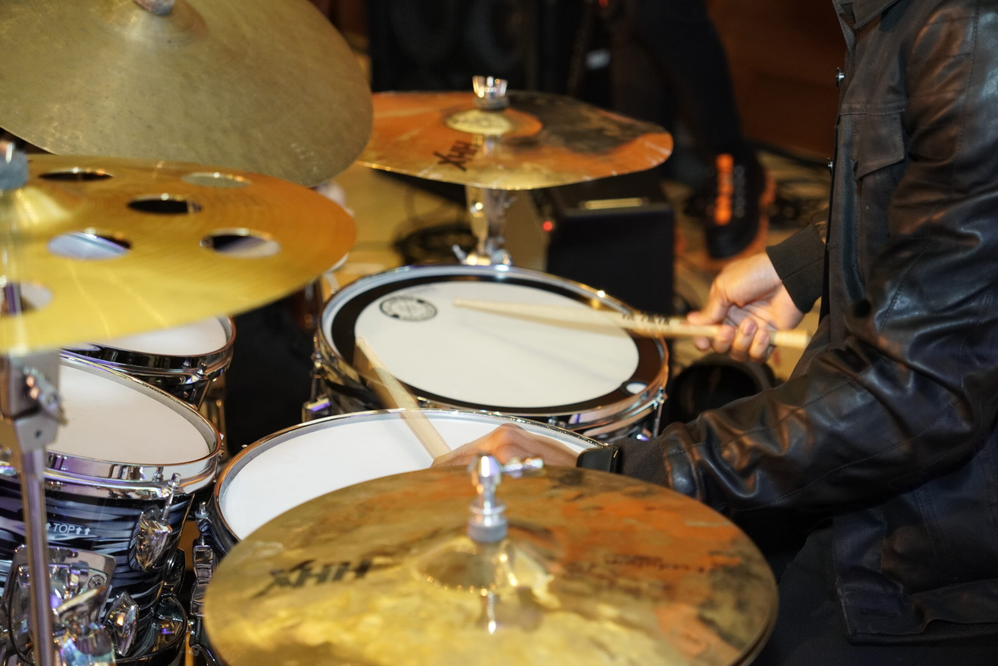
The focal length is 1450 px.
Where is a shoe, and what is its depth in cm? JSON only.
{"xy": [736, 205], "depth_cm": 272.5}
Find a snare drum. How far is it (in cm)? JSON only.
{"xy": [335, 463], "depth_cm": 127.8}
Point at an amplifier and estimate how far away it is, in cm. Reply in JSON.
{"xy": [613, 238], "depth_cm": 214.2}
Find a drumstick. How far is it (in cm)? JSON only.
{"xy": [622, 320], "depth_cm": 150.3}
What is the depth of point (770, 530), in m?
1.32
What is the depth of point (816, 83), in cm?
313.0
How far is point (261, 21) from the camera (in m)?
1.39
